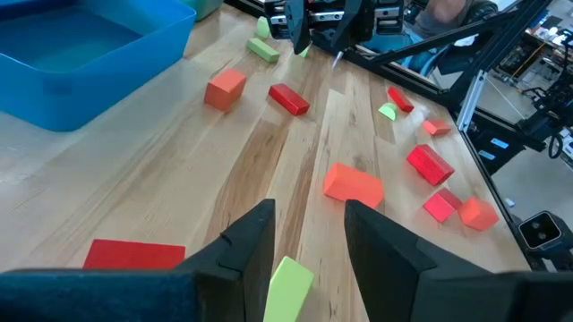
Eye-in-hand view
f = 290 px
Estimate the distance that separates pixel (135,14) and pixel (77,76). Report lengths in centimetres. 24.5
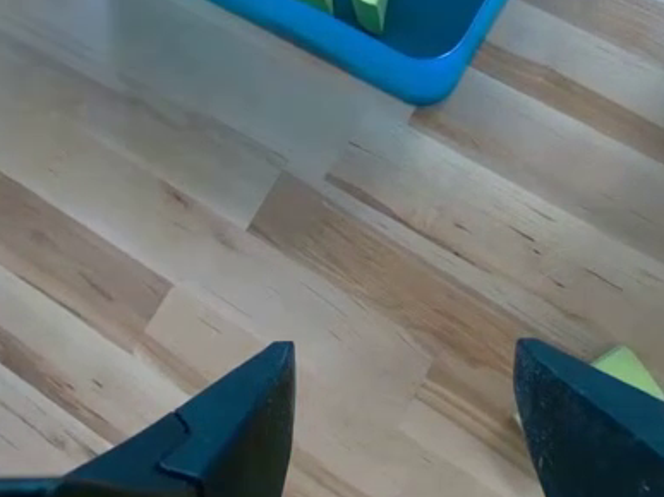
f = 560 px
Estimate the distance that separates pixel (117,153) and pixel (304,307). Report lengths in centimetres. 13.7
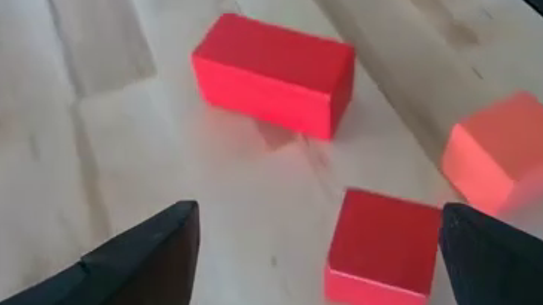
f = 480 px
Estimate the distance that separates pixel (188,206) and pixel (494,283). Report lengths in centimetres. 6.1
